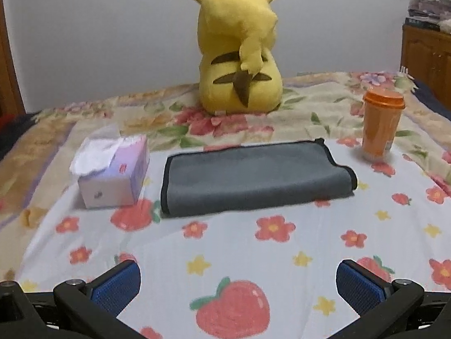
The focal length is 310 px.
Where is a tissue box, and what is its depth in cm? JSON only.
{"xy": [114, 171], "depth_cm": 43.7}
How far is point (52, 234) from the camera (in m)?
0.400
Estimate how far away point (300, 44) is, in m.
1.681
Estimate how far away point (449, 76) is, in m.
1.332
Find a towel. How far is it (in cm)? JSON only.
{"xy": [258, 177], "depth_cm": 49.4}
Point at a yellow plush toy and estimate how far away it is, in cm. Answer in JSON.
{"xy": [238, 48], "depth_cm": 73.2}
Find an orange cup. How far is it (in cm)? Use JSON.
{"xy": [381, 126], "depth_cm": 50.8}
